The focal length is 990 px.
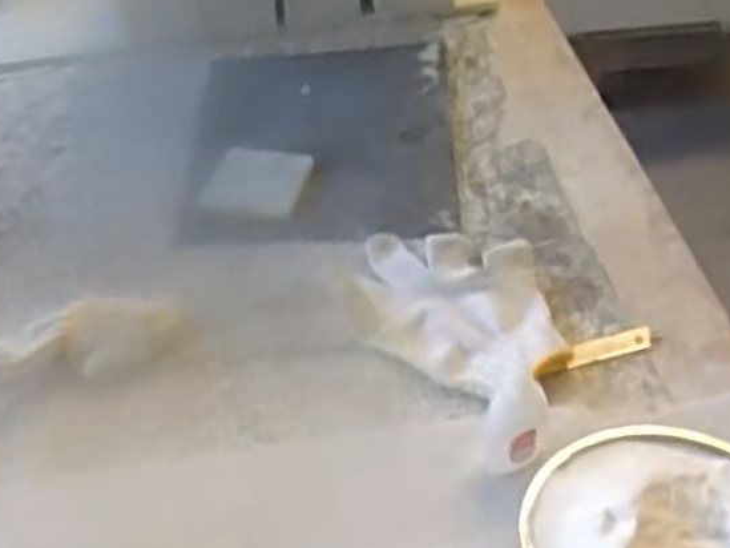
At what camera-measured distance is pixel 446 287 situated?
0.72 m

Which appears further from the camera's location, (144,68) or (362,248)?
(144,68)

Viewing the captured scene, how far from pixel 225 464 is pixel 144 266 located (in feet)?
0.70

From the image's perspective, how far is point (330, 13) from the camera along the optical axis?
3.309 ft

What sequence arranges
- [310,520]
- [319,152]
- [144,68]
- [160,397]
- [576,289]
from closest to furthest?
[310,520]
[160,397]
[576,289]
[319,152]
[144,68]

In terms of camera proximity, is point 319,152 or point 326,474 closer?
point 326,474

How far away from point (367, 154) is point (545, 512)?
0.40 metres

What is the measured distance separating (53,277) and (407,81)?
1.226 ft

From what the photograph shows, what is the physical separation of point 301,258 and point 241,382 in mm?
122

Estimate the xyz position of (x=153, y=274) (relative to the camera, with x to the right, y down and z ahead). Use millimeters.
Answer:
(-165, 1, 765)

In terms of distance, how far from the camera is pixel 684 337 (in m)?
0.71

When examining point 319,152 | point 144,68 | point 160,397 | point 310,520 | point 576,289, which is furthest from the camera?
point 144,68

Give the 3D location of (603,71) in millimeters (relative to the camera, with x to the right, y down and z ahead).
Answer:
(501, -428, 2202)

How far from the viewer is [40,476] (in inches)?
24.90

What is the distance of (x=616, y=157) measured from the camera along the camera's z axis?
2.806 ft

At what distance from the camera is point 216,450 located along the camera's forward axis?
0.64m

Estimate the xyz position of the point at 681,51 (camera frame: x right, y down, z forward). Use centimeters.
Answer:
(66.6, -46.9, 221.3)

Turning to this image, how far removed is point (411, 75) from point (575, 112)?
152 millimetres

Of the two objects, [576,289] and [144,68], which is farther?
[144,68]

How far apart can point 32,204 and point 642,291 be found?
1.654ft

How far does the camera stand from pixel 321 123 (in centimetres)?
88.3

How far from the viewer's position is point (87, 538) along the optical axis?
58.4cm

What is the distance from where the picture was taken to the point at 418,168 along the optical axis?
0.84 meters
